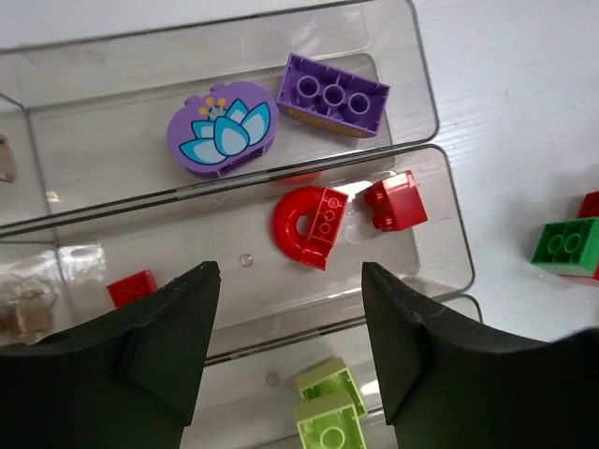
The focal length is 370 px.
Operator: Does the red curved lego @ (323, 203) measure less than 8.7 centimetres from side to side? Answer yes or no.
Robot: yes
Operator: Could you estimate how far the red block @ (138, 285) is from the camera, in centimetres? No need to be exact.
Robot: 21
